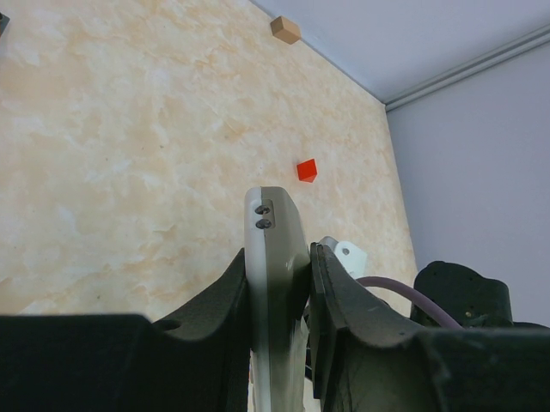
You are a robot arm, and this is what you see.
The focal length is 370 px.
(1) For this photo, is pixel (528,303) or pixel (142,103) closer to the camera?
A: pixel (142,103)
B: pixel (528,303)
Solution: A
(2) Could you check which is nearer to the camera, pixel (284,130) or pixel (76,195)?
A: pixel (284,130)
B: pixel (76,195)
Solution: B
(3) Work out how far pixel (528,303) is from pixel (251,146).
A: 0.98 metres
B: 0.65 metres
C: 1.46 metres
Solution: B
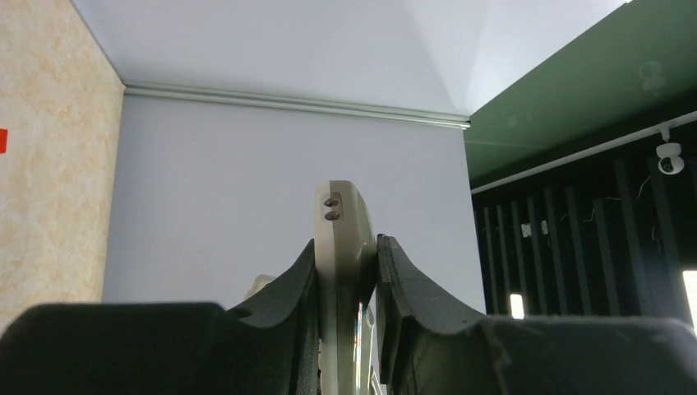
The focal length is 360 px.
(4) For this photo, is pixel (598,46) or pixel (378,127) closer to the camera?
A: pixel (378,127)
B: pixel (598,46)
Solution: A
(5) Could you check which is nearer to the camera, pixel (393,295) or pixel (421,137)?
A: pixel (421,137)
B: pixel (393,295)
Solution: B
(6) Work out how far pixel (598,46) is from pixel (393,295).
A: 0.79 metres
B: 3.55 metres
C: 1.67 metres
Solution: C
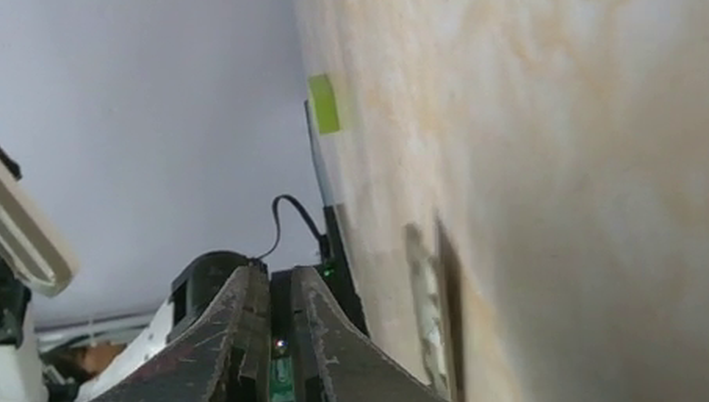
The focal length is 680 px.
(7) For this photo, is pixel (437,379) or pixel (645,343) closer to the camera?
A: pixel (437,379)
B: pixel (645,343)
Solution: B
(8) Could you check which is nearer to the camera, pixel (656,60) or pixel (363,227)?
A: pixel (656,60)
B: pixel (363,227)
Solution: A
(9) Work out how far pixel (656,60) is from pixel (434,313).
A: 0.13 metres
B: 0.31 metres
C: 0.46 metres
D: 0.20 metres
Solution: A
